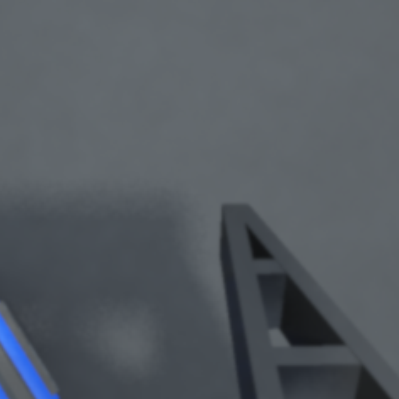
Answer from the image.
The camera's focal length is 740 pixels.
> What distance is pixel x=217, y=220 from the camera at? No need to be exact.
0.24 metres
> i need the depth for pixel x=71, y=14
No need to be exact.
0.24 metres
> Work out how far pixel x=151, y=251 is from the camera's viewpoint. No need to be exact.
0.23 metres
> What's the camera's distance to pixel x=371, y=43? No need to be exact.
0.25 metres
> How much distance separates the camera from pixel x=56, y=353? No need to be exact.
0.22 metres
> How far is pixel x=371, y=43 located from pixel x=257, y=189? No need to be exact.
0.06 metres
> Pixel x=384, y=222 is how far from the camera? No need to be exact.
0.24 metres
